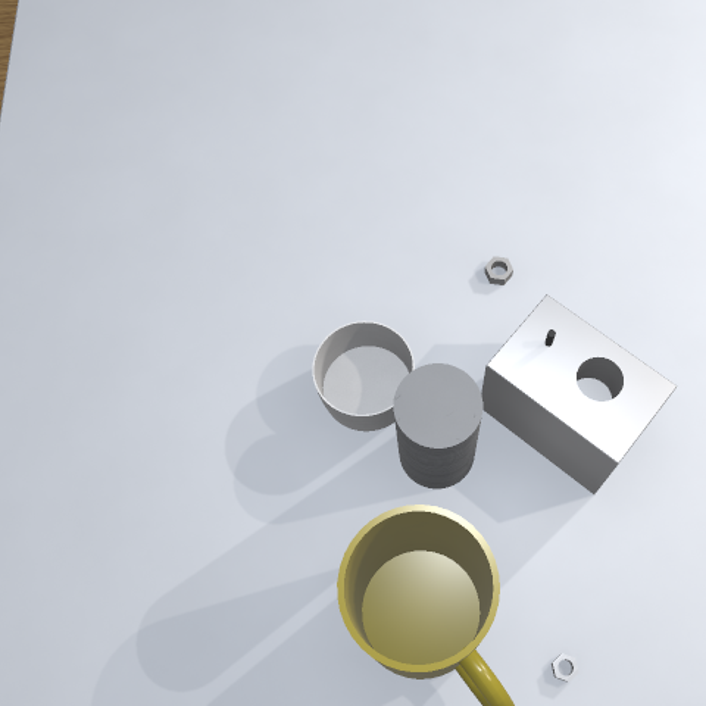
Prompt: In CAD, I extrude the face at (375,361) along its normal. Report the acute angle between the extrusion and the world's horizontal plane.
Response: 90°

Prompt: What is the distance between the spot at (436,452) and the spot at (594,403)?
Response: 9.0 cm

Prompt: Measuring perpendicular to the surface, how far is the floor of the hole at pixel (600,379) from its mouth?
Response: 3.2 cm

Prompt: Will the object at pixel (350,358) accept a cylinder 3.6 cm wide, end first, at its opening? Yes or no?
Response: yes

